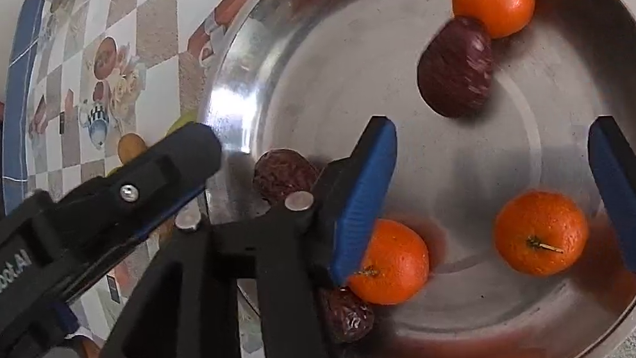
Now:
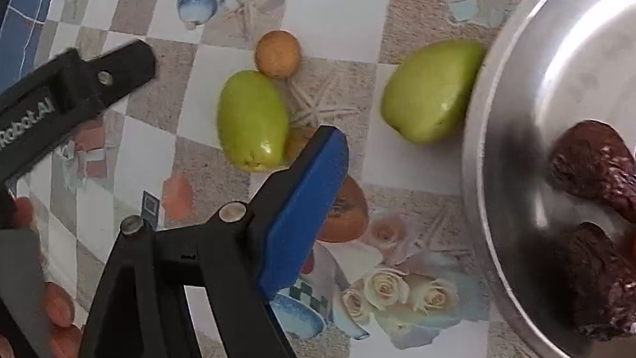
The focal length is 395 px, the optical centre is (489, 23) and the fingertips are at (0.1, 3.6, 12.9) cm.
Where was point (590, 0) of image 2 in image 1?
[283, 39]
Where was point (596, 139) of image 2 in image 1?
[264, 167]
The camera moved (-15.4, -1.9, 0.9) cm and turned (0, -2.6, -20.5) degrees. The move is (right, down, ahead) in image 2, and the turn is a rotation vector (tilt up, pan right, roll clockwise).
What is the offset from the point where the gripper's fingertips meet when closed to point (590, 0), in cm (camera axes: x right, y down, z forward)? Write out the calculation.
In image 1: (283, 39)
Lens distortion: too large to triangulate
Depth ≈ 18.9 cm
Right of the camera ≈ 5.0 cm
Down from the camera ≈ -1.1 cm
From the fingertips = (right, down, depth) - fingertips = (5.0, -1.1, 18.9) - (0.1, 3.6, 12.9) = (4.9, -4.7, 6.0) cm
Would closing now pinch that exact spot? no
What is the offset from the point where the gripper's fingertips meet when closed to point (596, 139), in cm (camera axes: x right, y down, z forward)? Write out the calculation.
In image 1: (264, 167)
Lens distortion: too large to triangulate
Depth ≈ 14.8 cm
Right of the camera ≈ 4.3 cm
Down from the camera ≈ 4.6 cm
From the fingertips = (right, down, depth) - fingertips = (4.3, 4.6, 14.8) - (0.1, 3.6, 12.9) = (4.2, 1.0, 1.9) cm
Would closing now pinch that exact spot? no
